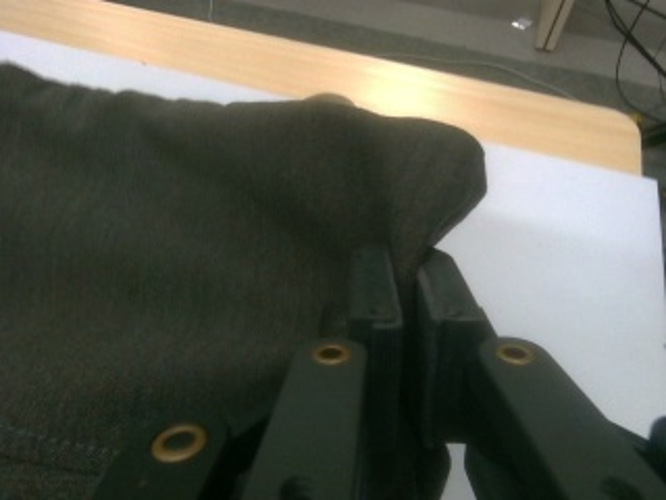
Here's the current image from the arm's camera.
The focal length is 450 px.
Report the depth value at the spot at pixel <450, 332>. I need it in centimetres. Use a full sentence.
In camera coordinates, the spot at pixel <450, 332> has a depth of 7.5cm.

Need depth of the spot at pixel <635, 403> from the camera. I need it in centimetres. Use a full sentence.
In camera coordinates, the spot at pixel <635, 403> has a depth of 22.9cm.

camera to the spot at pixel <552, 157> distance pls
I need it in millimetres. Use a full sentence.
The camera is separated from the spot at pixel <552, 157> by 324mm.

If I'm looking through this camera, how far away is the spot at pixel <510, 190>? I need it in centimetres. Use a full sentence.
The estimated depth of the spot at pixel <510, 190> from the camera is 30.8cm.

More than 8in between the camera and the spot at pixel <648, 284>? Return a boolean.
true

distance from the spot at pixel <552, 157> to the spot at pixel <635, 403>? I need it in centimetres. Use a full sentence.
The straight-line distance between the spot at pixel <552, 157> and the spot at pixel <635, 403> is 17.7cm.

